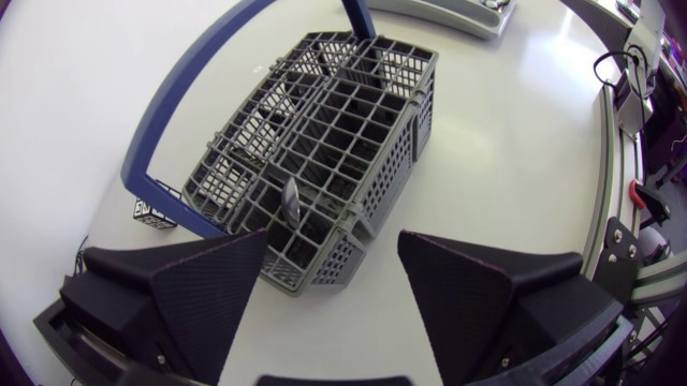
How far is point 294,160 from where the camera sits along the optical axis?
17.2cm

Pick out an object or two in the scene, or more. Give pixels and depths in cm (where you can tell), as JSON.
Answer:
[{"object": "grey plastic lattice basket", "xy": [378, 176]}, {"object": "slim metal handle", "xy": [290, 201], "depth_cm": 13.5}]

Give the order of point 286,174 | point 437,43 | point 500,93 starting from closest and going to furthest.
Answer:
point 286,174 → point 500,93 → point 437,43

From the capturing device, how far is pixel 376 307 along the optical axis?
0.213 meters

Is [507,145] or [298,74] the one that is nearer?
[298,74]

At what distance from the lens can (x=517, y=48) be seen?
0.296 m

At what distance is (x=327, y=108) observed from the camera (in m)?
0.181

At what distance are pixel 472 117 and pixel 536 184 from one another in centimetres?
11.9

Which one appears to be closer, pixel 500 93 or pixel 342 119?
pixel 342 119

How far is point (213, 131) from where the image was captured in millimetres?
405

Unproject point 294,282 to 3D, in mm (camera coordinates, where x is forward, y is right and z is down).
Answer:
(128, -22, 61)

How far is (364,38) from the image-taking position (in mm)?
200

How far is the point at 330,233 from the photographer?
0.445ft

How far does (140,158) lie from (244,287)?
2.94 inches

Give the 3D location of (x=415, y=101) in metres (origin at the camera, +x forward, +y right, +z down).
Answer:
(0.161, 0.059, -0.053)

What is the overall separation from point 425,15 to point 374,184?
39.5 cm

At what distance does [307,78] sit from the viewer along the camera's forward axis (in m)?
0.201

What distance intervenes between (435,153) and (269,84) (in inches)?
7.74
